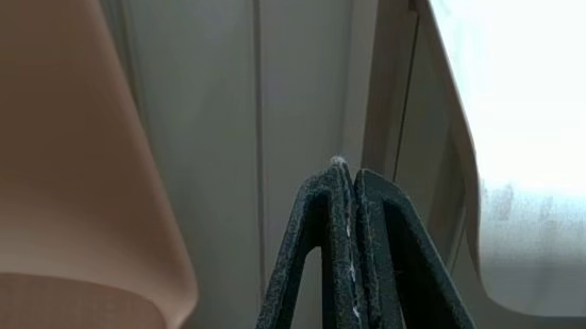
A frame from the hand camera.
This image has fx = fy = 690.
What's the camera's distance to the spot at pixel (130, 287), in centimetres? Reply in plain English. In this image, the depth of the spot at pixel (130, 287) is roughly 60 cm.
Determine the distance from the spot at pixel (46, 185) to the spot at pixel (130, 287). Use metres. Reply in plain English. Going straight from the spot at pixel (46, 185) to the spot at pixel (130, 287) covers 0.11 m.
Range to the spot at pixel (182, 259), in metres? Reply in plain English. The distance from the camera to the spot at pixel (182, 259) is 0.58 m.
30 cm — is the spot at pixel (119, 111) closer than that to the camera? no
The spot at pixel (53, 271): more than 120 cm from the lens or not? no
